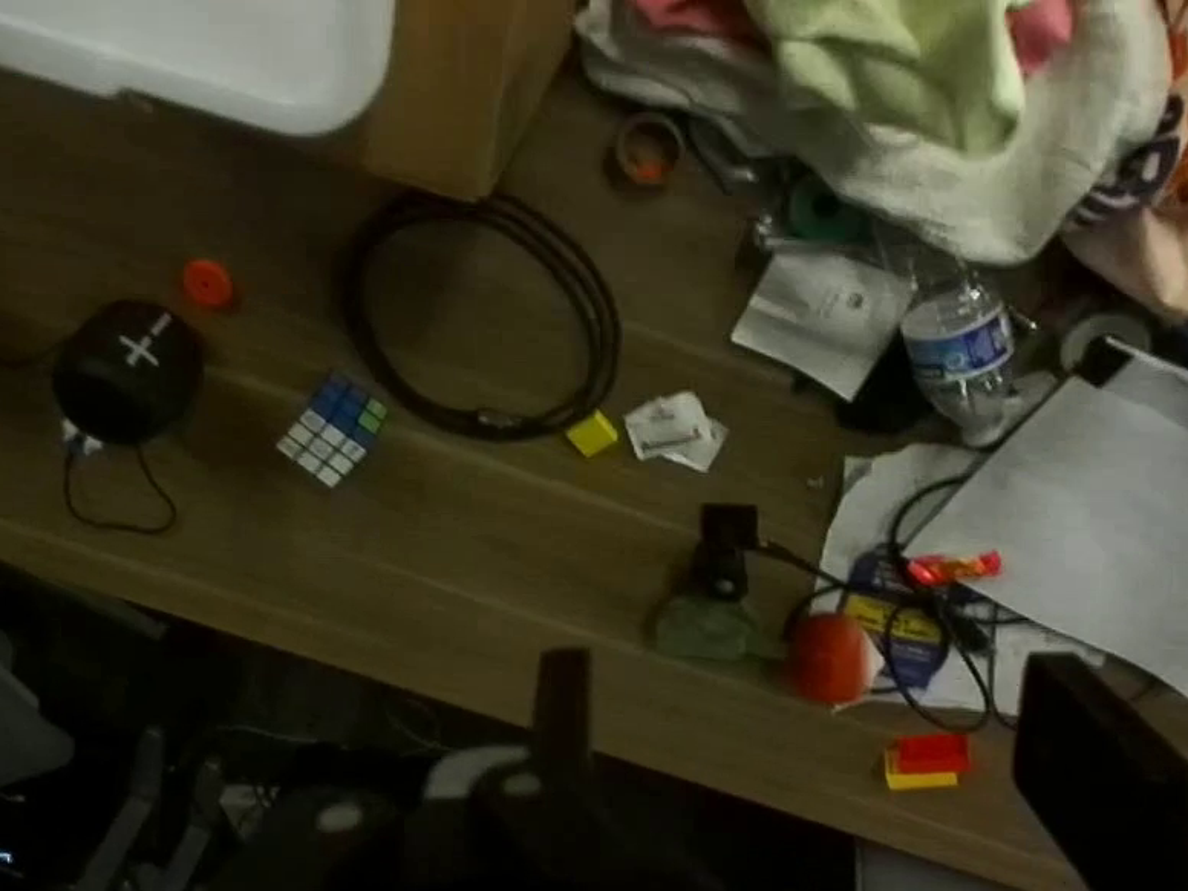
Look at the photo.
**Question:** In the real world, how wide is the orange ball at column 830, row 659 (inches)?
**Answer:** 3.1

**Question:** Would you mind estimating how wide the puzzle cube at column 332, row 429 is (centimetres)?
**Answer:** 8.3

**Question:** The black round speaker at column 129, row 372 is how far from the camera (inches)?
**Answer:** 32.9

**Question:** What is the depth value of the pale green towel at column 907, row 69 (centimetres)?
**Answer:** 59.0

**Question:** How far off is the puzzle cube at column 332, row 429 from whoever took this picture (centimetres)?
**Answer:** 88.7

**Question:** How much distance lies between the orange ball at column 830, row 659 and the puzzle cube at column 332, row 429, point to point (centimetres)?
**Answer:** 45.9

